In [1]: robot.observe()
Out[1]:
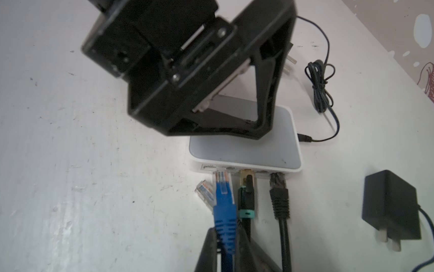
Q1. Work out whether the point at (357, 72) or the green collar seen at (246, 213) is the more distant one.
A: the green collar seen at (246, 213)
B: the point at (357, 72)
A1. B: the point at (357, 72)

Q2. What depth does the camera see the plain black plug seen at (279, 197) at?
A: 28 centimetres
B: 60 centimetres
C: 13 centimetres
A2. C: 13 centimetres

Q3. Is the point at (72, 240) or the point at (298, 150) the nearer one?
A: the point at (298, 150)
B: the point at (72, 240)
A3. B: the point at (72, 240)

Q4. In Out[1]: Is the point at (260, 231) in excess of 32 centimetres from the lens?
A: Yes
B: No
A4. B: No

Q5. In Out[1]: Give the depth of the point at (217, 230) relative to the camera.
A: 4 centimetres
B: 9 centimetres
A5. B: 9 centimetres

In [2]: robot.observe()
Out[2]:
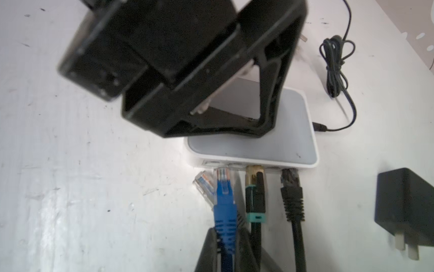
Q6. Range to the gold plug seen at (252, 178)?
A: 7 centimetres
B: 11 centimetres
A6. B: 11 centimetres

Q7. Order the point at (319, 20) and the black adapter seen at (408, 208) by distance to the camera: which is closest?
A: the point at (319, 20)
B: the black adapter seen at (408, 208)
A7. B: the black adapter seen at (408, 208)

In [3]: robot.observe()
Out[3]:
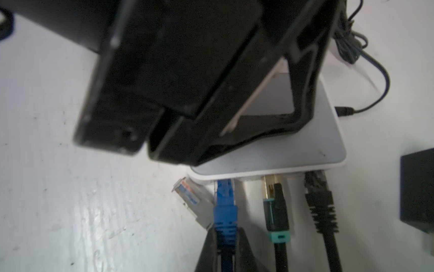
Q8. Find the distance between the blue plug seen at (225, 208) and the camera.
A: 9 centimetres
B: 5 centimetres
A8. A: 9 centimetres

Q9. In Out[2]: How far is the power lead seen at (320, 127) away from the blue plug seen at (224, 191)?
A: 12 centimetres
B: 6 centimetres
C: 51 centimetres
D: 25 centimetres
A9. A: 12 centimetres

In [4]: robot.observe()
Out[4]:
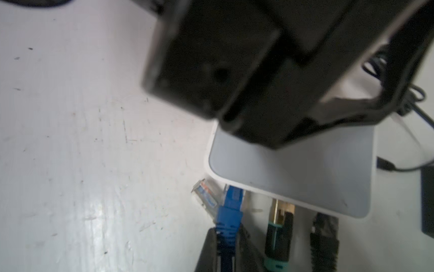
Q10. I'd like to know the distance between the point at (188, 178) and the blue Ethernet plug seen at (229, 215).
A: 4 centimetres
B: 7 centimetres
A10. A: 4 centimetres

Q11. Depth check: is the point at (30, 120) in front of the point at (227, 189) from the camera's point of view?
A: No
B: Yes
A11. A: No

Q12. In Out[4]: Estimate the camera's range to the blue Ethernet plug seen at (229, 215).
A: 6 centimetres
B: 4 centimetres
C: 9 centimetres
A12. C: 9 centimetres

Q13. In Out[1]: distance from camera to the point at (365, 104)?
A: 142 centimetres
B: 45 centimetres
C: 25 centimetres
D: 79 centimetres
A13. C: 25 centimetres

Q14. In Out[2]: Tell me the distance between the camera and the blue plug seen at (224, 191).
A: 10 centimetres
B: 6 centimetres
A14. A: 10 centimetres

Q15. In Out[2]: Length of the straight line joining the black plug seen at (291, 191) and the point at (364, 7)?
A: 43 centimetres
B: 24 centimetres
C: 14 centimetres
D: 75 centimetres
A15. A: 43 centimetres

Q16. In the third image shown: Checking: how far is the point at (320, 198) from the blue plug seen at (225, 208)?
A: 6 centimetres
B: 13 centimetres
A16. A: 6 centimetres

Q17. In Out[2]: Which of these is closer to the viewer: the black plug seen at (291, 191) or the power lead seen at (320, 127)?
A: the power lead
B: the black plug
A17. B: the black plug

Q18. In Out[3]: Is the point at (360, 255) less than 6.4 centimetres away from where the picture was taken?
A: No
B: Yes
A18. A: No

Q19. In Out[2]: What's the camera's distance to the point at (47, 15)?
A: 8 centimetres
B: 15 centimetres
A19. B: 15 centimetres

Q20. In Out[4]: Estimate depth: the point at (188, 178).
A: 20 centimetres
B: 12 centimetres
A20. B: 12 centimetres

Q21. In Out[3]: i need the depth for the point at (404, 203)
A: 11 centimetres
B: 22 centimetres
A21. A: 11 centimetres

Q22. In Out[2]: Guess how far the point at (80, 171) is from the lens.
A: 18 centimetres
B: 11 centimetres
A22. B: 11 centimetres

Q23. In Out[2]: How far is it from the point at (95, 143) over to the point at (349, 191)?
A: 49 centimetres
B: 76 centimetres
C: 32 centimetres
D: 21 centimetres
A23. D: 21 centimetres

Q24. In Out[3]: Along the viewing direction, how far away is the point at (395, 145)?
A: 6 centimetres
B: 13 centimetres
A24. B: 13 centimetres

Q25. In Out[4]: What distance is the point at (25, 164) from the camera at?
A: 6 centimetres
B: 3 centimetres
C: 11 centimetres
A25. C: 11 centimetres

